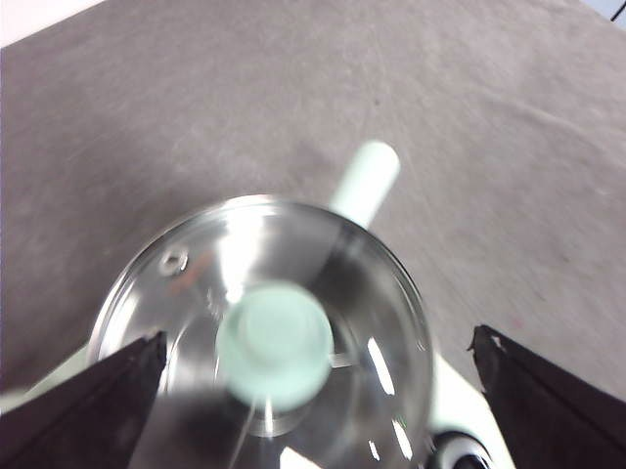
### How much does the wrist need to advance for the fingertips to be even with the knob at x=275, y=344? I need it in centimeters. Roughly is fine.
The forward offset of the knob at x=275, y=344 from the gripper's fingertips along the tool axis is 4 cm.

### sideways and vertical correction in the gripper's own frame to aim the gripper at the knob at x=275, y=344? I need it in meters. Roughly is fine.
The in-plane displacement from the gripper axis to the knob at x=275, y=344 amounts to 0.02 m to the left and 0.03 m down.

